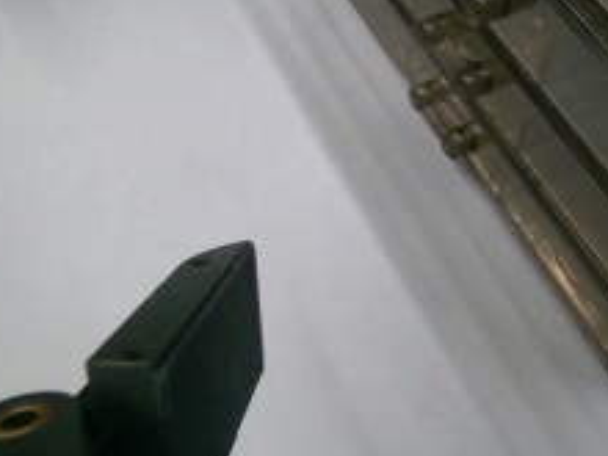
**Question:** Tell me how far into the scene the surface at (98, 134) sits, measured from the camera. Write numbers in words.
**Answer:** twenty-seven centimetres

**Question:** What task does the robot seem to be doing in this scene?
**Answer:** Unclear; no task is evident

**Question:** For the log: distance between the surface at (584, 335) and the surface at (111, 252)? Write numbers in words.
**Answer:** eighteen centimetres

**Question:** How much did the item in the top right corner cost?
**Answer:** I can't tell its price from the photo.

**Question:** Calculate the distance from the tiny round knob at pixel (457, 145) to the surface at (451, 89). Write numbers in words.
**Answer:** two centimetres

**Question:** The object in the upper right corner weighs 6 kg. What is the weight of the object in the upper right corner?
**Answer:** 6 kg

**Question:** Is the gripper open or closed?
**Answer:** Can't tell; only part of it shows

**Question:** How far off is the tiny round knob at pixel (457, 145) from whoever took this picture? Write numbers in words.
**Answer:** twenty-two centimetres

